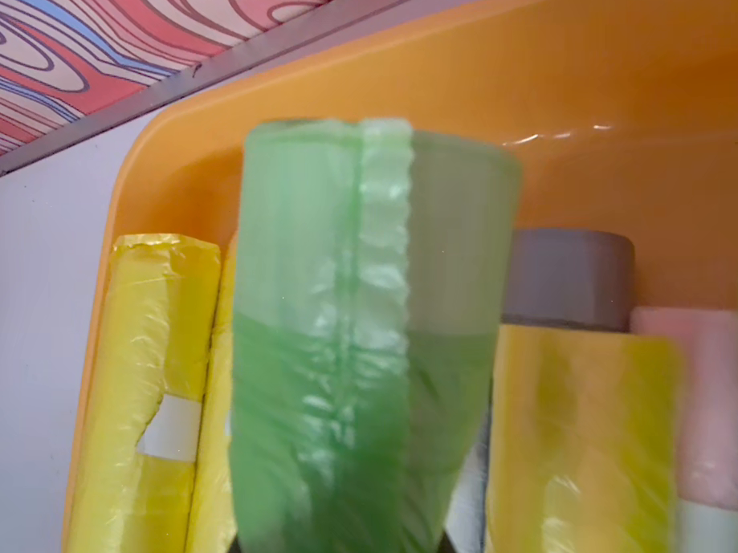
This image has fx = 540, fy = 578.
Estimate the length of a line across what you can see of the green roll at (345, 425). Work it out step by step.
Real size: about 3.7 cm
Opposite edges: (232, 417), (475, 435)
Size in the image = sqrt((475 - 232)^2 + (435 - 417)^2) = 244 px
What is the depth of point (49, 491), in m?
0.415
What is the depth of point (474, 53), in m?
0.198
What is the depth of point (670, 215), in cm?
19.8
